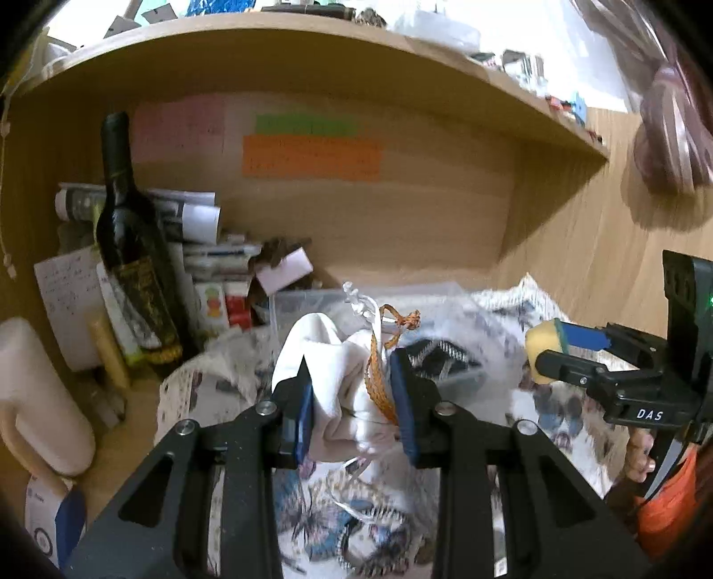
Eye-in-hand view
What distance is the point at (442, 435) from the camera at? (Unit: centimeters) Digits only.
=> 7.0
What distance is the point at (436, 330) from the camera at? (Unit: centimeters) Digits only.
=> 40.1
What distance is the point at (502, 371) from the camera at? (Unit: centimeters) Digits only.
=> 32.9
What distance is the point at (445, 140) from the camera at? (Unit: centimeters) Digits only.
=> 40.4
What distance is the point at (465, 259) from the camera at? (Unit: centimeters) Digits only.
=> 54.0
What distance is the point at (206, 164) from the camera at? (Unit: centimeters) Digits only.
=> 31.2
